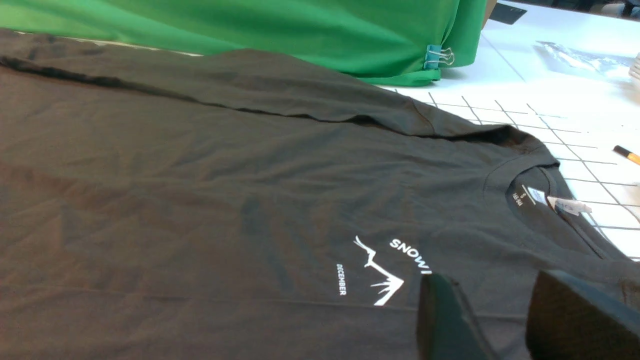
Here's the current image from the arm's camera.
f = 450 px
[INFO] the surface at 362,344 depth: 0.278 m.
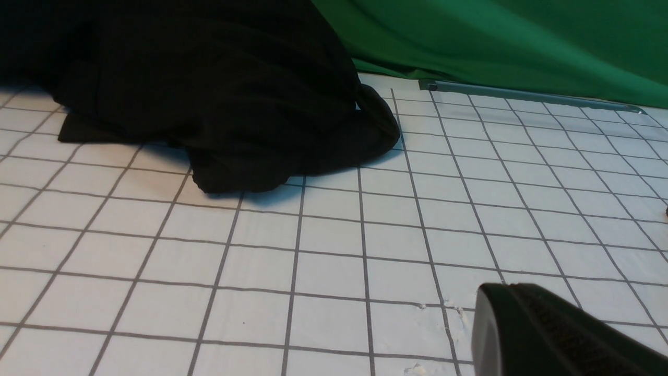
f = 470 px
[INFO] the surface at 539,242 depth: 0.366 m.
